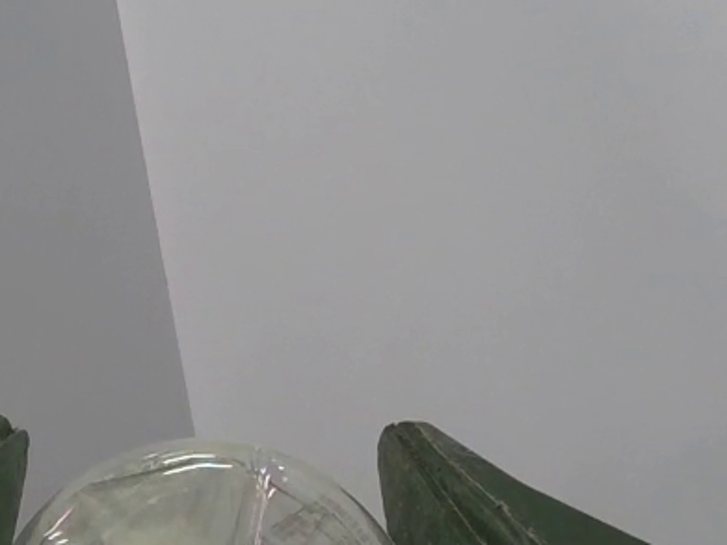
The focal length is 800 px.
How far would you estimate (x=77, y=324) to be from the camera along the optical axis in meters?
0.548

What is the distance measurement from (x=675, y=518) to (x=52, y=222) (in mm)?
420

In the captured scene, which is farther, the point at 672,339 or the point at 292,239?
the point at 292,239

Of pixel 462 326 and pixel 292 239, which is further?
pixel 292 239

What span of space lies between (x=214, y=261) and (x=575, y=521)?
1.679 feet

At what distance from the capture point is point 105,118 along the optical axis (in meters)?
0.577

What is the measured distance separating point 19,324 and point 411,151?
277 millimetres

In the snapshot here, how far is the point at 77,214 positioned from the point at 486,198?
27.9 cm

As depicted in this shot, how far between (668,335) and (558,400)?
68 mm

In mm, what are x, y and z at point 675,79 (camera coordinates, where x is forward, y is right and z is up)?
(424, 146, 92)

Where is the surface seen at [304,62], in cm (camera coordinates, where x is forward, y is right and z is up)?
(52.3, -4.0, 13.3)

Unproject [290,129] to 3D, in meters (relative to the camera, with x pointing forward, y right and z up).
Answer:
(0.536, -0.050, 0.094)

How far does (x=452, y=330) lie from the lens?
501mm

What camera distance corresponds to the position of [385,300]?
52.1cm

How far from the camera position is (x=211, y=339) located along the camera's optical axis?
60.8cm

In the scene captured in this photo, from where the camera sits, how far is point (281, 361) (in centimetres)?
57.3

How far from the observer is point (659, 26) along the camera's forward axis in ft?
1.396

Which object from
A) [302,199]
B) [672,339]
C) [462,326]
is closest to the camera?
[672,339]

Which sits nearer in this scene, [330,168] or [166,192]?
[330,168]

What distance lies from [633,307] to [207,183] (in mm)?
296

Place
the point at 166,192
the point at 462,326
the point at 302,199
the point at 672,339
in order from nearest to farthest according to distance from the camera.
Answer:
the point at 672,339
the point at 462,326
the point at 302,199
the point at 166,192

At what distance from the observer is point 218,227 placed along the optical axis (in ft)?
1.907

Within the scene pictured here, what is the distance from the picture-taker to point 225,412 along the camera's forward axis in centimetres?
61.3
